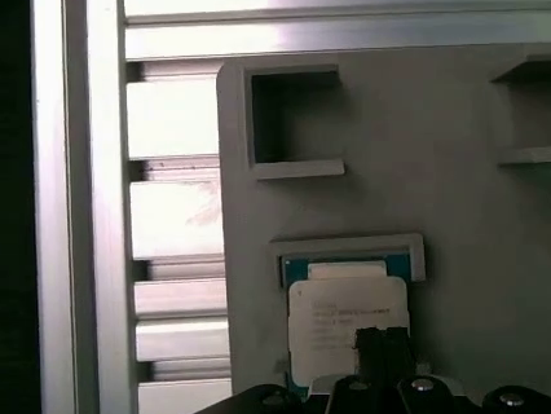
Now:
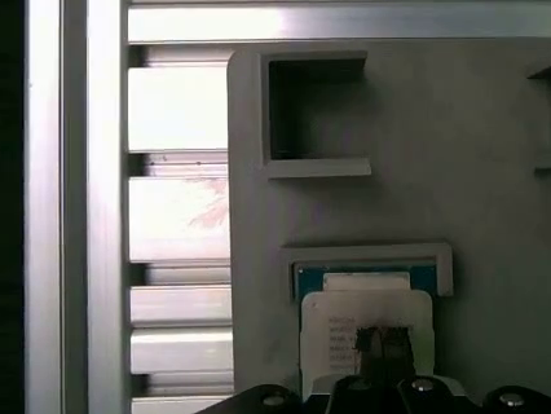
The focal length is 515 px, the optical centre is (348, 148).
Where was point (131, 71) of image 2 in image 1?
[129, 86]
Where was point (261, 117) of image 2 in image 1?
[246, 125]
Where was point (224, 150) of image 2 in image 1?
[216, 155]
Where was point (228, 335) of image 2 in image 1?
[224, 324]
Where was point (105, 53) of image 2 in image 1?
[105, 70]
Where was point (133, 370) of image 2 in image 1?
[139, 358]
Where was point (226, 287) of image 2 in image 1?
[221, 280]
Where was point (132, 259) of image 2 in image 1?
[135, 257]
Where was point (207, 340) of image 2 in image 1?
[205, 329]
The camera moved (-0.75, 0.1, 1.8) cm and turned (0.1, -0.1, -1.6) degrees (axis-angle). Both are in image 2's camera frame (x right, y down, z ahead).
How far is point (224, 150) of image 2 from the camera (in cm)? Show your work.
Match in image 1: (216, 155)
Lens distortion: small
With the camera's turn undone = (216, 155) rotated by (-0.1, 0.1, 1.6) degrees = (217, 152)
Shift in x = 217 - 224 = -7 px, too small to triangulate
Depth ≈ 18.8 cm
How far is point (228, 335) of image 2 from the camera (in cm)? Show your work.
Match in image 1: (224, 324)
Lens distortion: small
With the camera's turn undone = (224, 324) rotated by (-0.1, 0.1, 1.6) degrees = (220, 321)
Shift in y = 321 - 335 = -14 px
Pixels from centre = 321 - 148 = 173 px
Depth = (focal length × move down - pixels from centre × move ahead) / shift = (515 × 0.1 - 173 × 1.8) / (-14) = (51.5 - 311.4) / (-14) = -259.9 / (-14) = 18.6 cm
